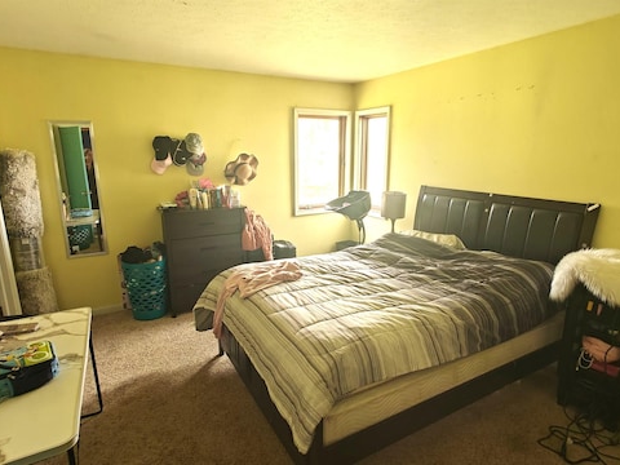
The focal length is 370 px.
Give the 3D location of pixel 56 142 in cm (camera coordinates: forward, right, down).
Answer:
(328, -223, -79)

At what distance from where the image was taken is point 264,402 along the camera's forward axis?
2.03 m

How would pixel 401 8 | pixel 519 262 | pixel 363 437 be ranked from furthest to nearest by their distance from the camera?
pixel 519 262
pixel 401 8
pixel 363 437

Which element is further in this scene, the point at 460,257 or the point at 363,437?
the point at 460,257

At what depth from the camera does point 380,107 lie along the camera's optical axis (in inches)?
164

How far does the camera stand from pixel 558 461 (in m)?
1.83

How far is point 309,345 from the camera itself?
5.50ft

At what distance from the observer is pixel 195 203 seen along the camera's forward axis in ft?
11.8

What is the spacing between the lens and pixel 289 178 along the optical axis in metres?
4.39

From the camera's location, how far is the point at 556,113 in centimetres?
258

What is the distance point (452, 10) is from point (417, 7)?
22 centimetres

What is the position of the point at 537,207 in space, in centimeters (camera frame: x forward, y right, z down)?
(274, 173, -19)

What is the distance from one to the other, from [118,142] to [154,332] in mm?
1788

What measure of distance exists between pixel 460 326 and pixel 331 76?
10.4 feet

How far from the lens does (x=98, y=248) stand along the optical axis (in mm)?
3570

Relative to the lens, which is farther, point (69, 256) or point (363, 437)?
point (69, 256)

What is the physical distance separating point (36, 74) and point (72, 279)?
5.93ft

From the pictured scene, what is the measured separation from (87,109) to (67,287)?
5.40 ft

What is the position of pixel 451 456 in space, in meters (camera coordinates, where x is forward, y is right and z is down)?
(1.88, 0.73, 1.16)

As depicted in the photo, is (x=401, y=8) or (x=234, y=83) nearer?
(x=401, y=8)

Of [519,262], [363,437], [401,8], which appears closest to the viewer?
[363,437]

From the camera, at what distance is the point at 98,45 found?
294cm

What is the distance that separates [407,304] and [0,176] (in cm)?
311
